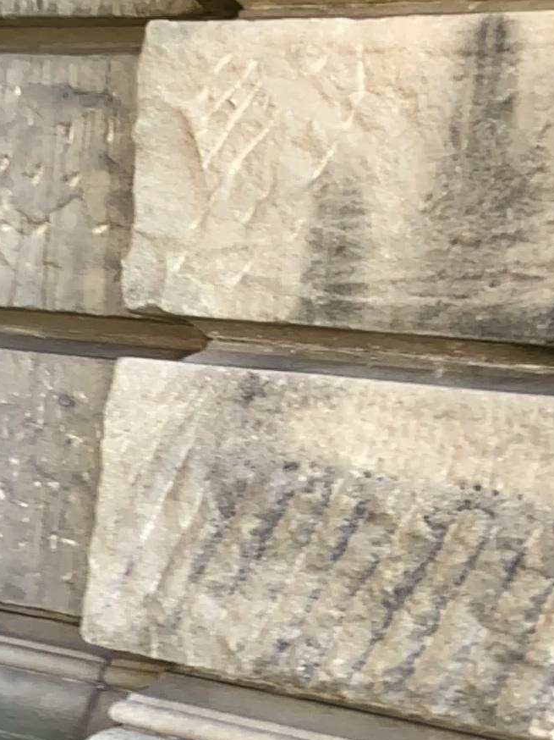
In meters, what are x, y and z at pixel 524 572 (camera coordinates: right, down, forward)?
(0.32, 0.27, 1.74)

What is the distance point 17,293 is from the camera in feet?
7.67

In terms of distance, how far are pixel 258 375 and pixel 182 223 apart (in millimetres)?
255

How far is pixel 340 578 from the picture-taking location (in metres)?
1.85

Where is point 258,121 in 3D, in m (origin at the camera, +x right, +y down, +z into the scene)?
(-0.03, -0.36, 1.97)

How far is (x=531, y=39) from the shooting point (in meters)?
1.79

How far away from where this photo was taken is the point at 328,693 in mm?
1897

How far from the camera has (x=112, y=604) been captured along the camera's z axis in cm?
199

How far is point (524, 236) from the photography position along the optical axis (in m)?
1.77

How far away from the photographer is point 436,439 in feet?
5.96

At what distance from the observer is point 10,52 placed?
2.49 metres

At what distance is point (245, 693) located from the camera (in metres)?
2.03

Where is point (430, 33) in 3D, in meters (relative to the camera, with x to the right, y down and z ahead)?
(0.21, -0.46, 1.86)

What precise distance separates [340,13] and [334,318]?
18.5 inches
